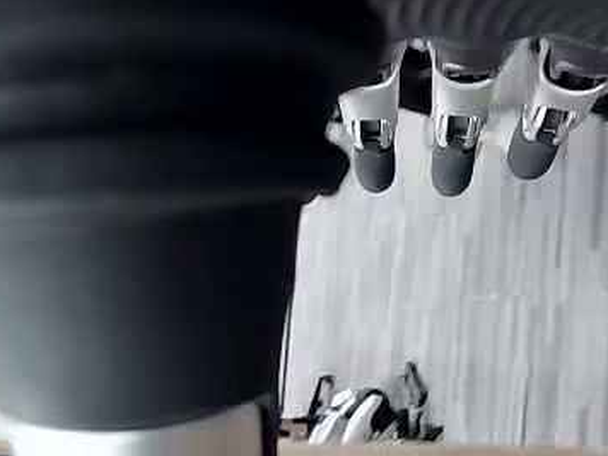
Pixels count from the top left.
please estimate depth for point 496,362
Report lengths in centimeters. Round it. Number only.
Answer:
134
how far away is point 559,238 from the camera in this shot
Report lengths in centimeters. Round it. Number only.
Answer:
115
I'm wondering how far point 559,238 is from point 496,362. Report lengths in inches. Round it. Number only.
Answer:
16
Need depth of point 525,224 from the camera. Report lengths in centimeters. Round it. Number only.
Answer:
130
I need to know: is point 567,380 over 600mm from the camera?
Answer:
yes
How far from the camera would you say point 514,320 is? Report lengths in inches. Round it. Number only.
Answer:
50
